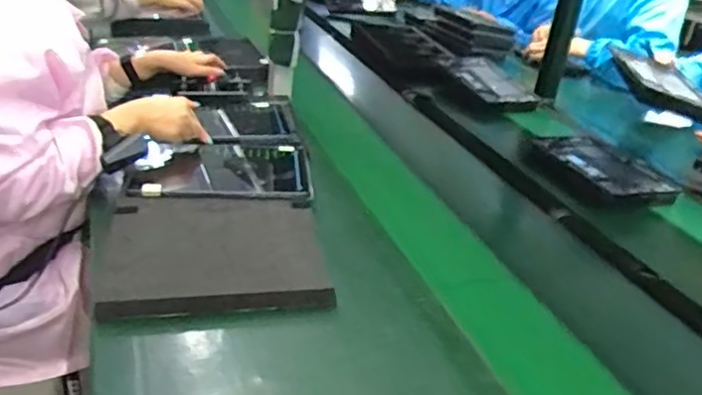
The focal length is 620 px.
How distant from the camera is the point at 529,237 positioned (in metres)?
1.556

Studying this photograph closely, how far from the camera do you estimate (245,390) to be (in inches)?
23.13

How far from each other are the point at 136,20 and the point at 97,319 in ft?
3.865

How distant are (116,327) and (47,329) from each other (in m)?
0.340

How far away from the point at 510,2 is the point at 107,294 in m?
2.084

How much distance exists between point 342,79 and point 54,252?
1.197m

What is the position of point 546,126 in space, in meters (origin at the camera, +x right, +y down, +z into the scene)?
(0.476, -0.173, 1.518)

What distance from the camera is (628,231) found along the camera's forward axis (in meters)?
1.111

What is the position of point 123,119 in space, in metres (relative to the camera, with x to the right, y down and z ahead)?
(-0.331, -0.114, 0.907)

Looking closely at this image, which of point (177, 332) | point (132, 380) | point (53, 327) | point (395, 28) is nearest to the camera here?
point (132, 380)

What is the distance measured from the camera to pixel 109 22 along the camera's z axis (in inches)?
60.14

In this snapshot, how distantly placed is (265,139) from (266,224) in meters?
0.261

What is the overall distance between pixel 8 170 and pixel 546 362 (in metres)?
0.688

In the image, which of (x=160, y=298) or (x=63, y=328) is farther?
(x=63, y=328)

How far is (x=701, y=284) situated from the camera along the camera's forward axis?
3.336 ft

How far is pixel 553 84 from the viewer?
1516 mm

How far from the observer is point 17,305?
0.881 metres

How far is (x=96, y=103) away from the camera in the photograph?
2.967 ft

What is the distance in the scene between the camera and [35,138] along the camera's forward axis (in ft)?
2.619

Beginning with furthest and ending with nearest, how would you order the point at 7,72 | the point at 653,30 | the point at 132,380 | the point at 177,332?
the point at 653,30 > the point at 7,72 > the point at 177,332 > the point at 132,380

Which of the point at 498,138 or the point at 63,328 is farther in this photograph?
the point at 498,138

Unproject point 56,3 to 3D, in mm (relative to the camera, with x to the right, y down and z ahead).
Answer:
(-384, -254, 812)
